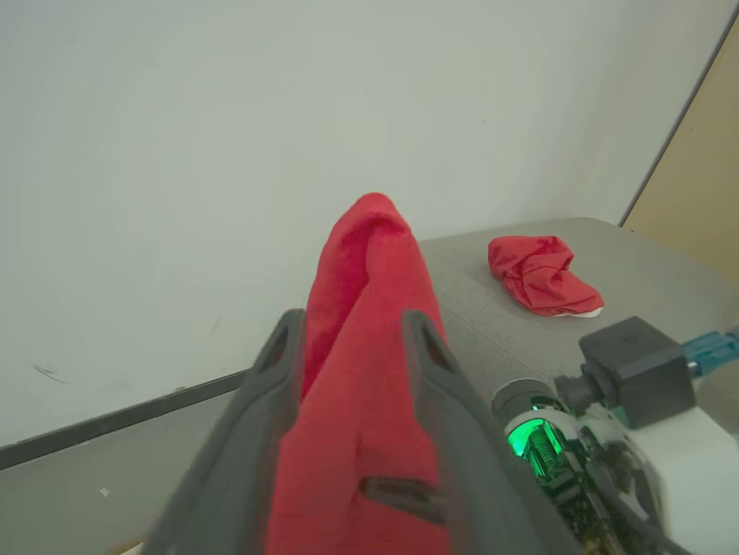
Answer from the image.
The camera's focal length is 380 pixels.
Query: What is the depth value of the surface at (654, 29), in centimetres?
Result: 104.9 centimetres.
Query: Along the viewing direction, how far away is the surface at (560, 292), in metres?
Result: 0.557 metres.
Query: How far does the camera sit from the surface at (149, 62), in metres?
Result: 0.401 metres.
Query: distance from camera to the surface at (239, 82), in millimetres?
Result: 472 millimetres.
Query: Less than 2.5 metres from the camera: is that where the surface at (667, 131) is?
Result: Yes.
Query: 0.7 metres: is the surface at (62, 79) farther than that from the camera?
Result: No.
